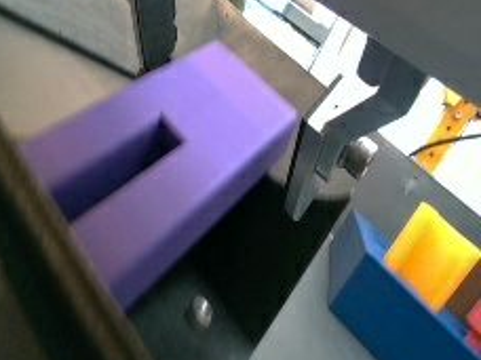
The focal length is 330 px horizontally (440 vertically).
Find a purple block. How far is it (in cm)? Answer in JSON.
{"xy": [142, 196], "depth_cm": 10.7}
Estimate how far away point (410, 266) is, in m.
0.290
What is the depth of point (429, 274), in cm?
28.5
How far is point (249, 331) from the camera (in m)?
0.152
